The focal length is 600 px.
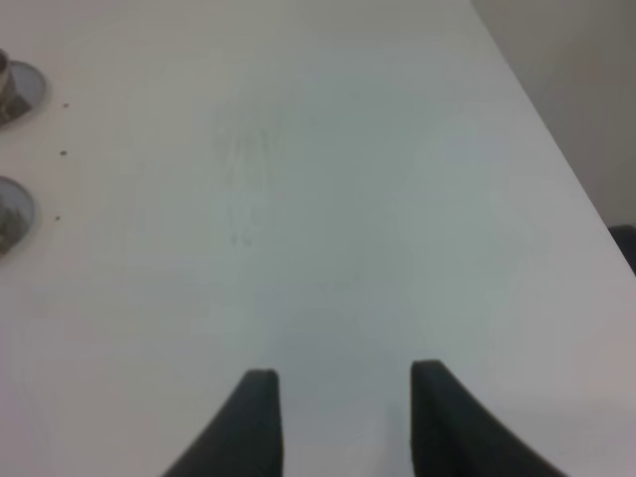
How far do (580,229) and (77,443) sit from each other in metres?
0.409

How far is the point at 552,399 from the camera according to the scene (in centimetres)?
40.9

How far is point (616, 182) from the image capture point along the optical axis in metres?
1.070

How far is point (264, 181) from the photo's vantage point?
1.691 ft

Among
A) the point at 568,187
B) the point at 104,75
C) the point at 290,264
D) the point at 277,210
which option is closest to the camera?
the point at 290,264

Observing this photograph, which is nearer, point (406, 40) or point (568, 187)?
point (568, 187)

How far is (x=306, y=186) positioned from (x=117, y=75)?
0.749 feet

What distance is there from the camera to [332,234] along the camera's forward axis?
48.5 cm

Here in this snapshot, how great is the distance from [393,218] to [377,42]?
0.244 meters

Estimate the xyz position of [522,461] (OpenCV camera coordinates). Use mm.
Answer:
(27, 30, 82)

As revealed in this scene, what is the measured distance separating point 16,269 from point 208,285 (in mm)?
139

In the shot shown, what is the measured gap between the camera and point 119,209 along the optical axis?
0.487 metres

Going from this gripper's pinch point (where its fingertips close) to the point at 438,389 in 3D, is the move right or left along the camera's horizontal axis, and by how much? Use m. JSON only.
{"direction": "right", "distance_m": 0.018}

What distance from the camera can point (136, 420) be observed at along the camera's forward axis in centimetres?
38.3

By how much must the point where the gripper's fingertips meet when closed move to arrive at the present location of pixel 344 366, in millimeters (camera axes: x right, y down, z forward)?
(14, 57, 294)

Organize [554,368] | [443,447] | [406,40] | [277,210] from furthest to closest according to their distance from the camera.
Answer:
[406,40], [277,210], [554,368], [443,447]

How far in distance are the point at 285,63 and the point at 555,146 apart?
0.898 ft

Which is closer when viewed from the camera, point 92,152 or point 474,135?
point 92,152

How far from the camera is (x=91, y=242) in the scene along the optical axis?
46.5 cm

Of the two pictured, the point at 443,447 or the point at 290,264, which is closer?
the point at 443,447

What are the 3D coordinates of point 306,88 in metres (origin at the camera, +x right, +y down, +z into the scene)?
(-0.013, -0.147, 0.593)

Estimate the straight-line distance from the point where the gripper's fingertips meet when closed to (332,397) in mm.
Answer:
289

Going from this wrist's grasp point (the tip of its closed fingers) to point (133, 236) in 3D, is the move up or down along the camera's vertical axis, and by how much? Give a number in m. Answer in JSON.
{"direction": "up", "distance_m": 0.032}

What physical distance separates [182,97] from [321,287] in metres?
0.247

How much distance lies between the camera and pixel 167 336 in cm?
42.0

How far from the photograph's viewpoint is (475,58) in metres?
0.642

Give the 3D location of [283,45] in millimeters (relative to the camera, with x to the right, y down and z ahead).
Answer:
(-38, -203, 636)
